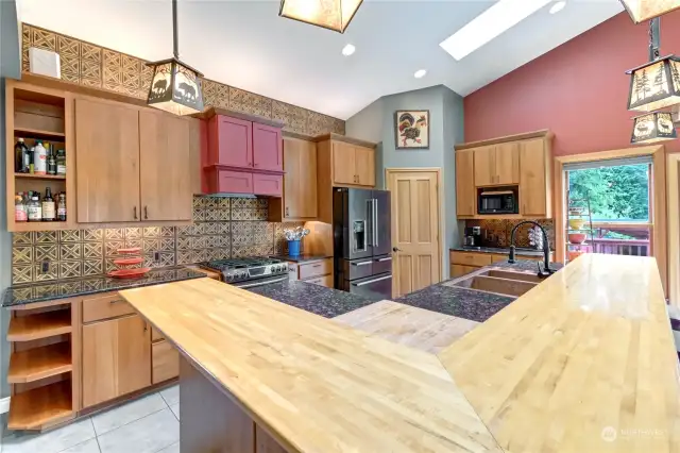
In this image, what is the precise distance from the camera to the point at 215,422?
1.25m

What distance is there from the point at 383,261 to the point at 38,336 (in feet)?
11.1

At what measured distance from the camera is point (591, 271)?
2041mm

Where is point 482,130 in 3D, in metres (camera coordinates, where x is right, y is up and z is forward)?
(2.20, 1.48, 4.87)

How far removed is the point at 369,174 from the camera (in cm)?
457

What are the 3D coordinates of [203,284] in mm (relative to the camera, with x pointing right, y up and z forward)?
(-761, -323, 1766)

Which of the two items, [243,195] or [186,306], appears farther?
[243,195]

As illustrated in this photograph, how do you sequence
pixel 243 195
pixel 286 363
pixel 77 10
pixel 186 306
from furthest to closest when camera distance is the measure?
pixel 243 195 → pixel 77 10 → pixel 186 306 → pixel 286 363

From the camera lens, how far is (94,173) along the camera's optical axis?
2523 mm

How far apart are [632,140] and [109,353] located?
14.5 feet

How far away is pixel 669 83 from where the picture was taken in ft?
5.41

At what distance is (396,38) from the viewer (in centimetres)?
346

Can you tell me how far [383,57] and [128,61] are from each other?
104 inches

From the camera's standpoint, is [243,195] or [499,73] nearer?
[243,195]

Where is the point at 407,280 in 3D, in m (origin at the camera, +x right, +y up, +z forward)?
(0.98, -0.78, 4.61)

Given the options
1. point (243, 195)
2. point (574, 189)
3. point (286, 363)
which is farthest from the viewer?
point (574, 189)

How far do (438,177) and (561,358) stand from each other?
13.0 feet

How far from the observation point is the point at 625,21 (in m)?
3.79

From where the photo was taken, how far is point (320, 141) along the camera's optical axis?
4172mm

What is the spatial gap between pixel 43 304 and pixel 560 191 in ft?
17.8

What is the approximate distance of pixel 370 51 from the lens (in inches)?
141

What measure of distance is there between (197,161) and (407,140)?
2859 millimetres
